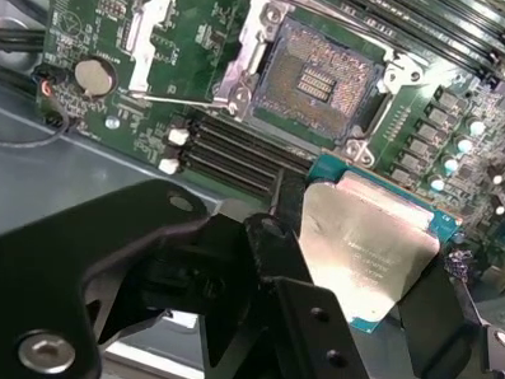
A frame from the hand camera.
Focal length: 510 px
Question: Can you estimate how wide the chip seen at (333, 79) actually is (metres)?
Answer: Roughly 0.057 m

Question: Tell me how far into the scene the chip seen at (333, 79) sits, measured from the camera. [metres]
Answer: Roughly 0.278 m

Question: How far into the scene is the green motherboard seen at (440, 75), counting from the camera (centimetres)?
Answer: Roughly 27.6 cm

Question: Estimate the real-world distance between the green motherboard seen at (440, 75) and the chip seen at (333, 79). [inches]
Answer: Roughly 2.3 in

